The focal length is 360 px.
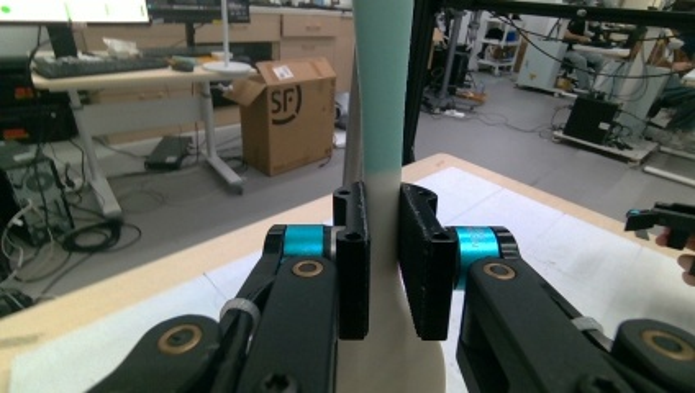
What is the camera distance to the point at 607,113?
9.248ft

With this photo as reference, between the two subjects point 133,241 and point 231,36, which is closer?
point 133,241

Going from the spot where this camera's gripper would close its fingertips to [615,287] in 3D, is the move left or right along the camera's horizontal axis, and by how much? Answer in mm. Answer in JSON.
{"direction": "right", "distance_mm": 378}

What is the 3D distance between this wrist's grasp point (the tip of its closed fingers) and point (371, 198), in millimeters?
18

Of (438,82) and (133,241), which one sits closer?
(133,241)

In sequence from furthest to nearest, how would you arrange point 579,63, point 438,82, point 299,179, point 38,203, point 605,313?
point 579,63
point 438,82
point 299,179
point 38,203
point 605,313

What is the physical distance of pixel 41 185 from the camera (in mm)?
1398

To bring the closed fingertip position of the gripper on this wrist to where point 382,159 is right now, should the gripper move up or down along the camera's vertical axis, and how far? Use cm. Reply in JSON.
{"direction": "up", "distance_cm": 1.7}

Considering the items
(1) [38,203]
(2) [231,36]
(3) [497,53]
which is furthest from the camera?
(3) [497,53]

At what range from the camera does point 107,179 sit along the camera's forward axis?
77.47 inches

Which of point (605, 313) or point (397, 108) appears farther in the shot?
point (605, 313)

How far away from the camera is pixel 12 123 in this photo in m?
2.146

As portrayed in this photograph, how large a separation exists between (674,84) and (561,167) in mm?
1477

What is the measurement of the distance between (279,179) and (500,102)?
3.401 m

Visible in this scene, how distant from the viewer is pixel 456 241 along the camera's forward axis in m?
0.073

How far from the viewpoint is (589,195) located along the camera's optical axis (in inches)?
90.84

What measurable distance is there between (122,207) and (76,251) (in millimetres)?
348

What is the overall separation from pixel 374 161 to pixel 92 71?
1.687m

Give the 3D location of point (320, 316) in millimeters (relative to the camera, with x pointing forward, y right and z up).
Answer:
(56, -4, -19)

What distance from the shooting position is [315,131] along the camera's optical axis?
228.3 centimetres

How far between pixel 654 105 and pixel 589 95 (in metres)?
0.761

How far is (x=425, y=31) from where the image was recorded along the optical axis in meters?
1.451

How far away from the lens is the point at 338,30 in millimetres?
3150

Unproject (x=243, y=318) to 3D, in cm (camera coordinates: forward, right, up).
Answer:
(5.9, -1.7, -2.0)

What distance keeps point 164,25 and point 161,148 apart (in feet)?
2.468

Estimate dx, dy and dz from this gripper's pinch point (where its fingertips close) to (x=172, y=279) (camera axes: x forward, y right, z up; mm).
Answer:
(339, -233, -98)

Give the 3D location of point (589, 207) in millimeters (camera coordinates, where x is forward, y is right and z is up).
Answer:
(2173, 1485, -64)
